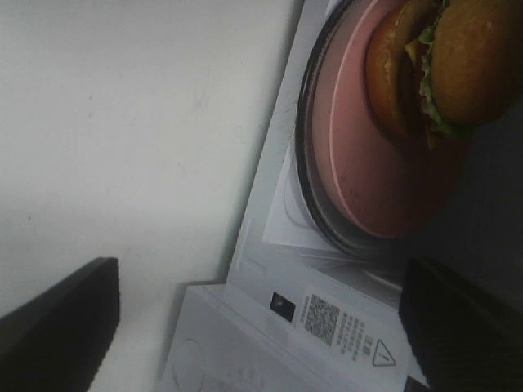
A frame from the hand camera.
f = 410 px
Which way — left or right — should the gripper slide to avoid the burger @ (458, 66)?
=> left
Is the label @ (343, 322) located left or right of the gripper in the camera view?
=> right
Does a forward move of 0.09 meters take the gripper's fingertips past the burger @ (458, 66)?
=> no
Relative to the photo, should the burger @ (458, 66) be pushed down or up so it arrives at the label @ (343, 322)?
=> down
